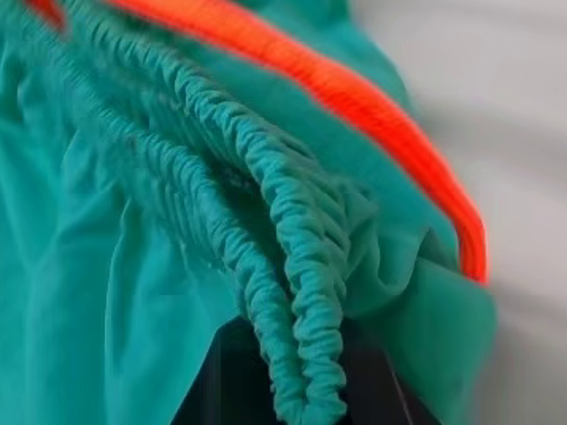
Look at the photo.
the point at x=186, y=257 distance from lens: 0.112 m
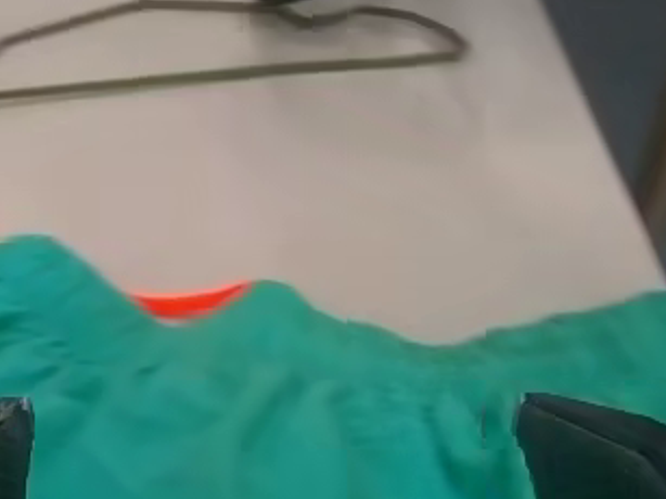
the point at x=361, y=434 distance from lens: 0.202 m
